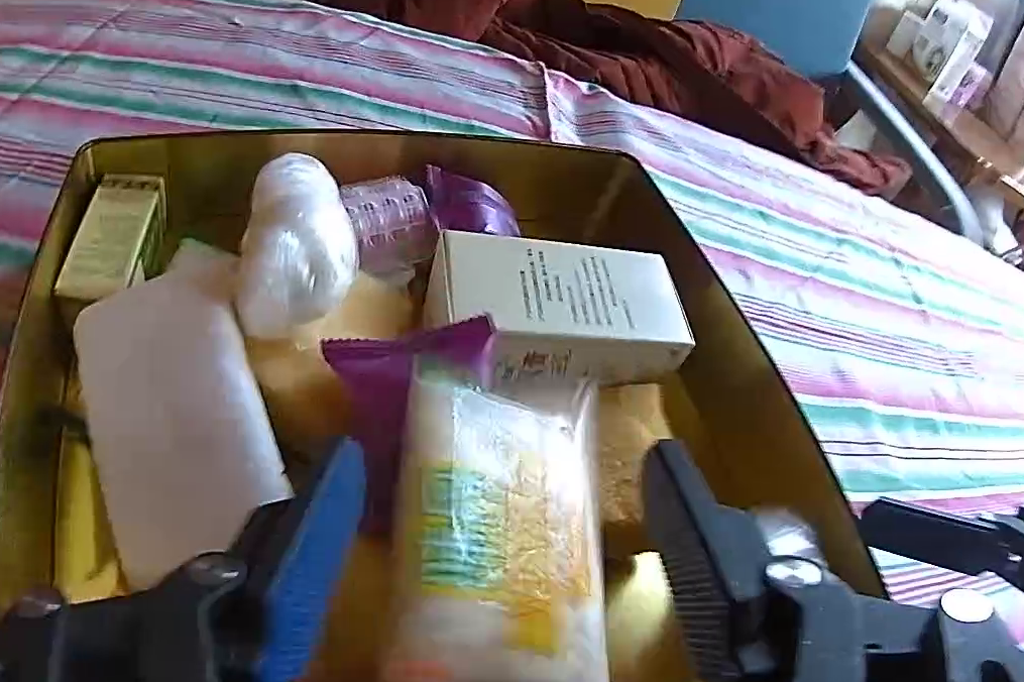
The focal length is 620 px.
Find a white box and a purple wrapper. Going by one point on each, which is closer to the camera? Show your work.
White box: at (562, 296), depth ~ 22.9 cm
Purple wrapper: at (392, 375), depth ~ 18.0 cm
Comparison: 18.0 < 22.9
Answer: purple wrapper
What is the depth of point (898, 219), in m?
0.549
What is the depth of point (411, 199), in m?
0.272
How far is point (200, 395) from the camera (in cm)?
16.4
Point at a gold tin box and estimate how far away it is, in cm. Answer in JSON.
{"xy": [745, 326], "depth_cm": 24.8}
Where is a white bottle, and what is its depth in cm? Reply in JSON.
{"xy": [168, 406], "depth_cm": 16.1}
